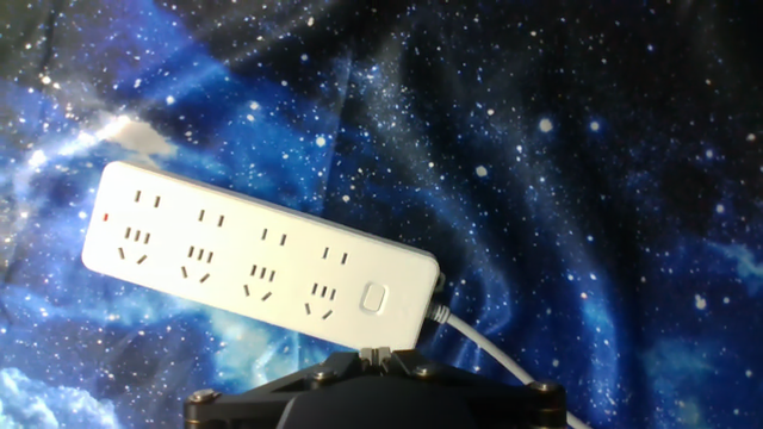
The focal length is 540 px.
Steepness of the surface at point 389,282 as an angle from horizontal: 4°
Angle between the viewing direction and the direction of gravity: 6°
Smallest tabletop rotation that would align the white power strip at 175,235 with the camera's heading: 75°
